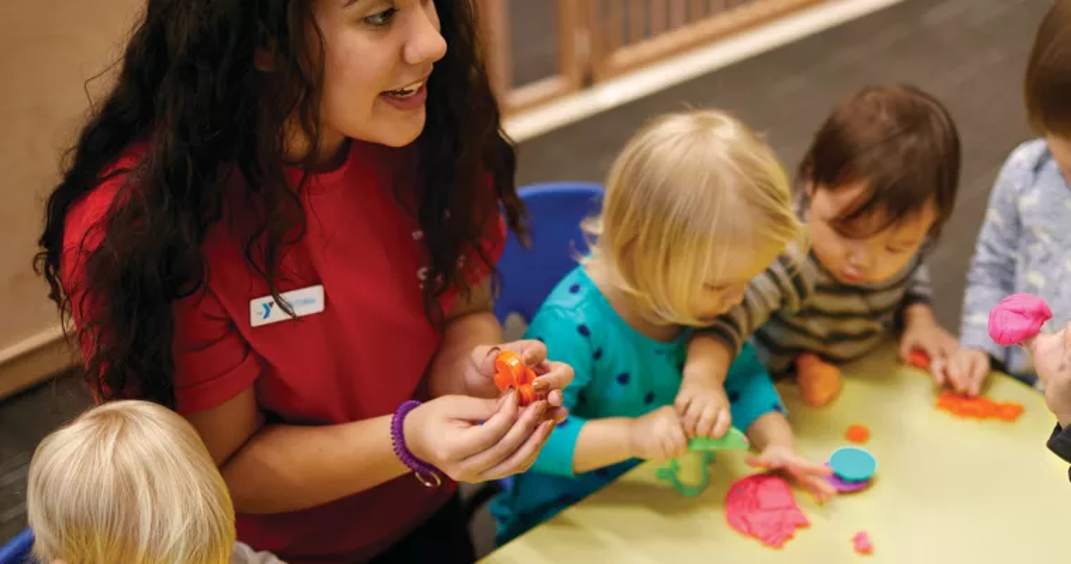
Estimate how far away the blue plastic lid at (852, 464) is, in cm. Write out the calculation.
Opposite edges: (827, 464), (877, 464)
Real span ≈ 5.8 cm
Apparent span = 877 − 827 = 50 px
Focal length ≈ 1010 px
Distance from the camera = focal length × real span / apparent span = 1010 × 5.8 / 50 = 117.2 cm
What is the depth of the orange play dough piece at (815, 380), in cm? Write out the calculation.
Opposite edges: (813, 354), (813, 407)
Real span ≈ 6.9 cm
Apparent span = 407 − 354 = 53 px
Distance from the camera = focal length × real span / apparent span = 1010 × 6.9 / 53 = 131.5 cm
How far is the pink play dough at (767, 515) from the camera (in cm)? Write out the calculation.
Opposite edges: (726, 520), (809, 520)
Real span ≈ 9.3 cm
Apparent span = 809 − 726 = 83 px
Distance from the camera = focal length × real span / apparent span = 1010 × 9.3 / 83 = 113.2 cm
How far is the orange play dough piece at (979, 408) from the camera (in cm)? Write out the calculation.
Opposite edges: (935, 401), (1023, 413)
Real span ≈ 11.1 cm
Apparent span = √((1023 − 935)² + (413 − 401)²) = 89 px
Distance from the camera = focal length × real span / apparent span = 1010 × 11.1 / 89 = 126.0 cm
